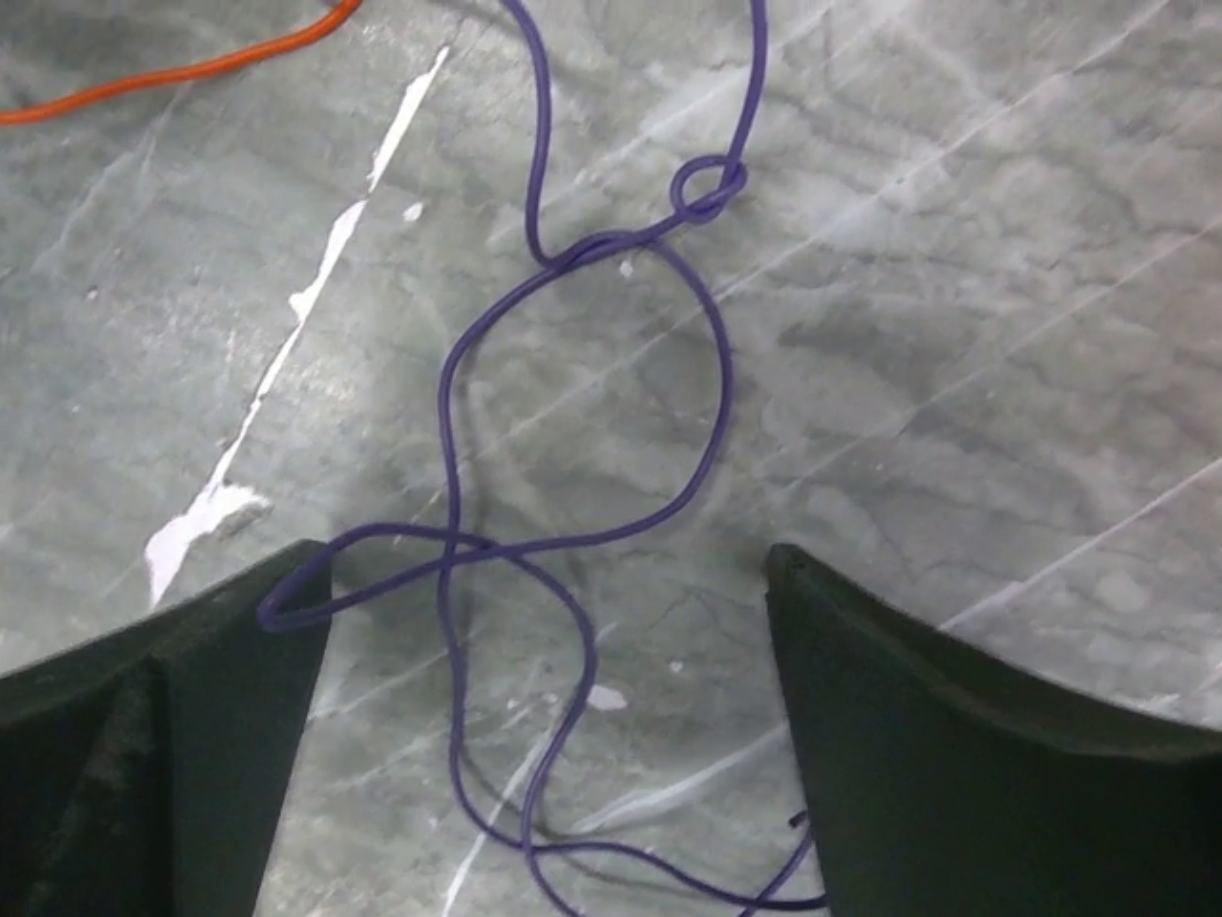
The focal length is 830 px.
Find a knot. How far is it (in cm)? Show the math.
Position in the image: (705, 209)
Endpoints: (676, 216), (729, 158)
Span in the image = sqrt((729 - 676)**2 + (216 - 158)**2) = 79 px
Real span ~ 1.2 cm
Depth = focal length * real span / span in the image = 830 * 1.2 / 79 = 12.6 cm
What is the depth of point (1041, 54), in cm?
12.7
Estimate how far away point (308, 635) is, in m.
0.136
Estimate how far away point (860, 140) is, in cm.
13.2
